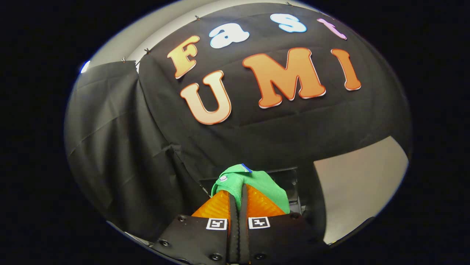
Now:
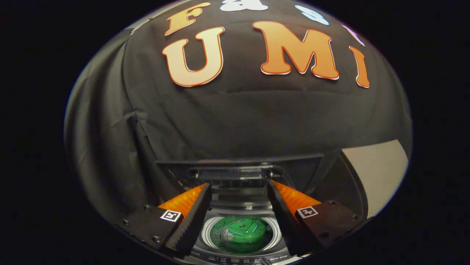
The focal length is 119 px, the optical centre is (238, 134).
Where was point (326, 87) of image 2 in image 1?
[316, 104]
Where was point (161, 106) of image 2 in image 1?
[190, 139]
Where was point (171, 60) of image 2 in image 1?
[191, 103]
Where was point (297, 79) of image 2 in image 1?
[289, 105]
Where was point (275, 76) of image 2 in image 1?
[271, 108]
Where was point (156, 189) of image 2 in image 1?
[192, 201]
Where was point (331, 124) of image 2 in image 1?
[327, 133]
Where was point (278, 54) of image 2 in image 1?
[269, 88]
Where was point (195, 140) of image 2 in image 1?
[222, 162]
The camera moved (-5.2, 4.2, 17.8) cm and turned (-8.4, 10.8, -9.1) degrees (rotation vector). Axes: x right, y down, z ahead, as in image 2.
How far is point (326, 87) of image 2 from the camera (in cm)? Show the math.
Same point in image 1: (316, 104)
Lens distortion: too large to triangulate
Depth ~ 36.7 cm
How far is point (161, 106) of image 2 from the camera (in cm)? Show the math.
Same point in image 1: (190, 139)
Lens distortion: too large to triangulate
Depth ~ 53.6 cm
